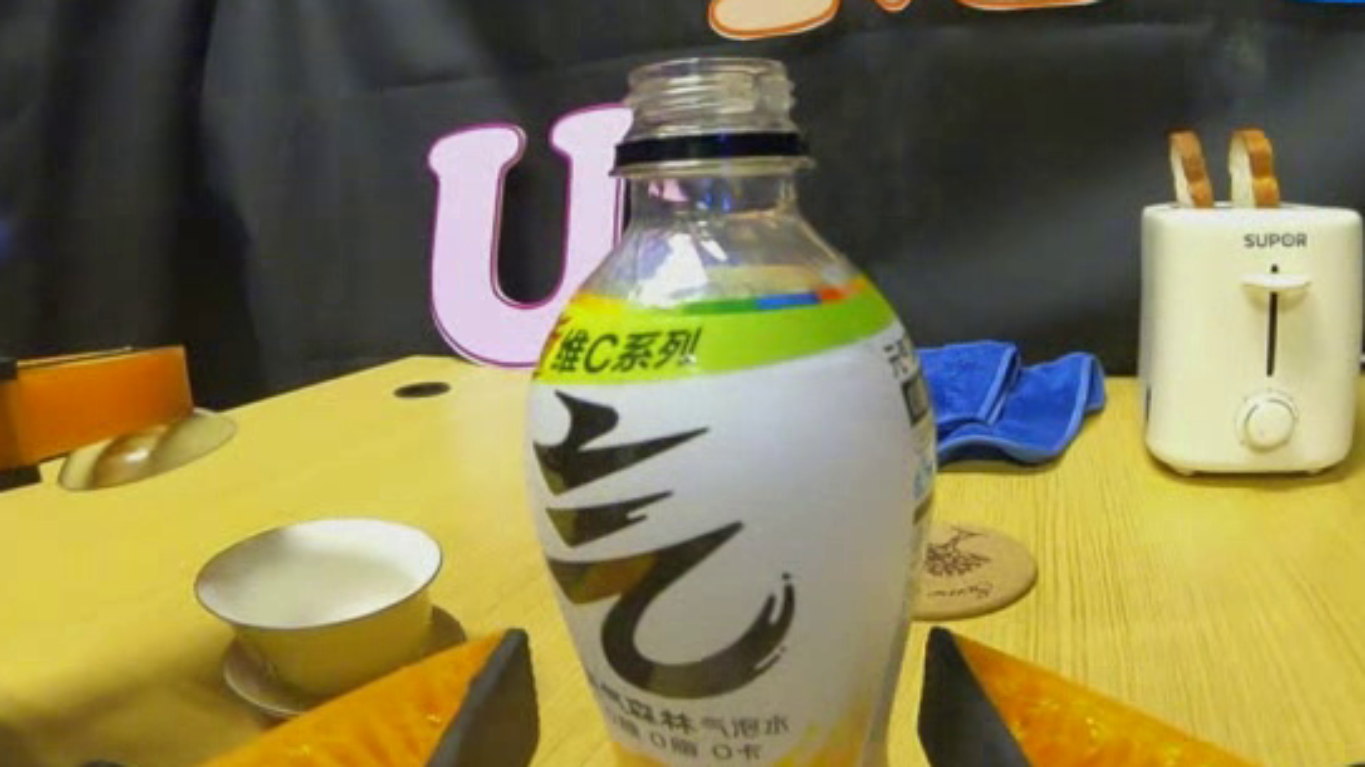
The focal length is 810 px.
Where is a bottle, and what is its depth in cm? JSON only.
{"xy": [725, 388], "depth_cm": 10.0}
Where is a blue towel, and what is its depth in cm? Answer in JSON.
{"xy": [1036, 408], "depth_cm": 57.2}
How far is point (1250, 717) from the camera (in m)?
0.204
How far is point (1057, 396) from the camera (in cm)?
58.5
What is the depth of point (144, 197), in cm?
83.8
